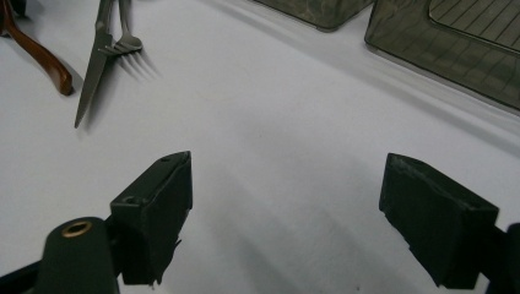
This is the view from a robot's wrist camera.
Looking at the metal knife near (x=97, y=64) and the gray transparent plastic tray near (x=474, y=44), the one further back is the metal knife.
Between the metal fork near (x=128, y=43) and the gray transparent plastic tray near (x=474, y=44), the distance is 9 in.
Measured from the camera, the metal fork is 9 in away.
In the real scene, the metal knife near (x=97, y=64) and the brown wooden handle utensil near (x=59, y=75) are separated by 1 in, point to point.
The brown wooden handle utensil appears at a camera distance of 8 in.
